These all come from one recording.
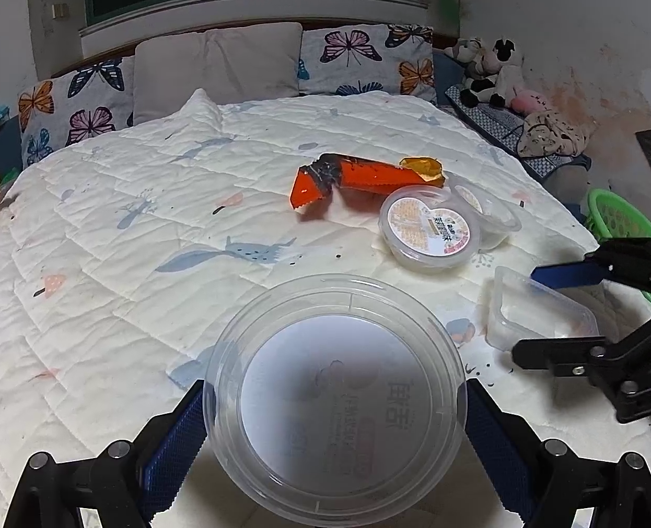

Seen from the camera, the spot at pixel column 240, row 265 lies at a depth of 21.7cm.
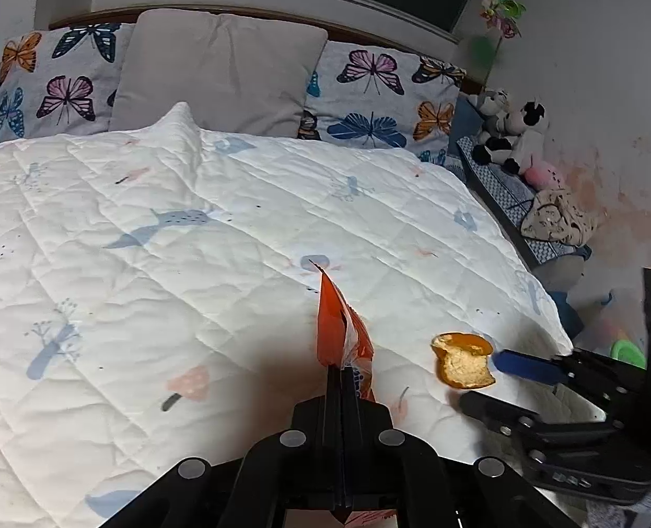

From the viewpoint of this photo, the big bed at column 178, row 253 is 21.3cm away.
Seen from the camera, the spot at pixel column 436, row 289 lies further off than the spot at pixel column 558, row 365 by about 8.9cm.
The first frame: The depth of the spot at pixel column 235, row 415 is 10.6cm.
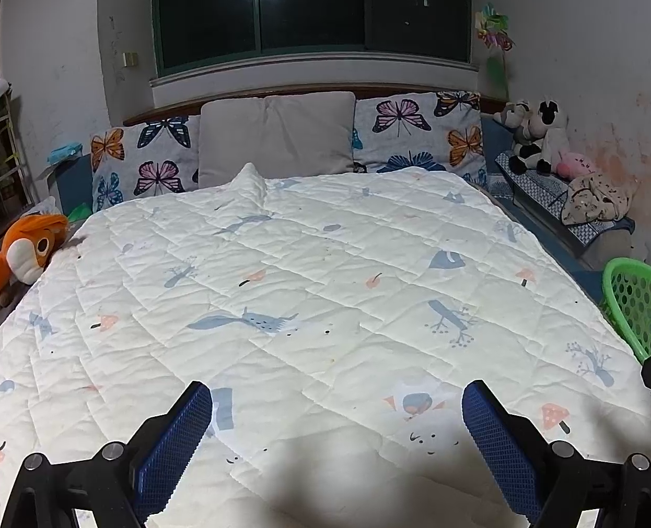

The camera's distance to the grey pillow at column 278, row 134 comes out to 108.4cm.
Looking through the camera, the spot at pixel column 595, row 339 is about 23.0cm away.
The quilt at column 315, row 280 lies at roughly 33.0cm from the camera.
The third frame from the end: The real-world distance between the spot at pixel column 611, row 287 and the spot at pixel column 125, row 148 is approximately 60.3cm.
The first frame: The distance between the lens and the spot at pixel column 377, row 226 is 25.2cm.
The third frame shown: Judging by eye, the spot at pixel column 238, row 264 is 36.0cm from the camera.
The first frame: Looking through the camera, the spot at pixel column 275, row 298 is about 12.9cm away.
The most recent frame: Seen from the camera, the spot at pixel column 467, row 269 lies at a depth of 33.2cm.
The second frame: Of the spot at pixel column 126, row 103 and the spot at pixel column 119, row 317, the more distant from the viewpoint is the spot at pixel column 126, row 103.
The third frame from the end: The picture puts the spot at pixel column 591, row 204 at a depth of 31.4cm.
